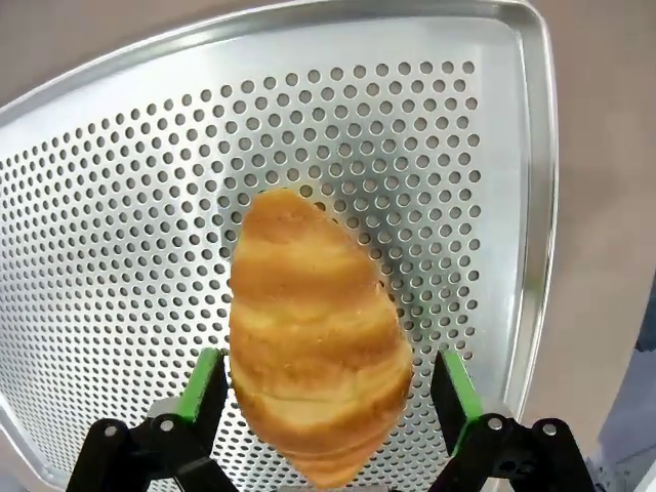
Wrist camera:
Question: I need to know which is nearer the camera, the bread seen at column 309, row 306 or the perforated tray seen at column 101, row 205. Answer in JSON.
Answer: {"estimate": "bread"}

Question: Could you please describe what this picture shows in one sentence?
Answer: A golden-brown croissant-like pastry rests on a perforated metal tray, with the two black and green fingers of a gripper on either side of it.

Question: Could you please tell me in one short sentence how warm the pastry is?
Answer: I'm sorry, but the photo can't show the pastry's temperature.

Question: How far away from the viewer does point column 445, row 457 sit? [centimeters] Answer in JSON.
Answer: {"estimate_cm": 19.3}

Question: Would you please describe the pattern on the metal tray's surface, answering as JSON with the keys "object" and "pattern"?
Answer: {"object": "metal tray", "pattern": "rows of small round holes"}

